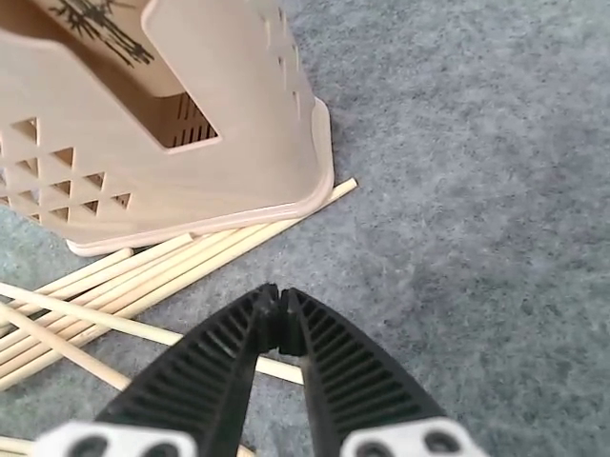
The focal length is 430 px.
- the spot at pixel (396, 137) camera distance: 20.2cm
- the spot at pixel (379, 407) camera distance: 8.3cm
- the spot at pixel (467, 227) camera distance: 17.5cm
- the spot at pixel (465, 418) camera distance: 14.7cm
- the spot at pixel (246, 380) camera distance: 10.0cm
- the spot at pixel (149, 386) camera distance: 8.5cm
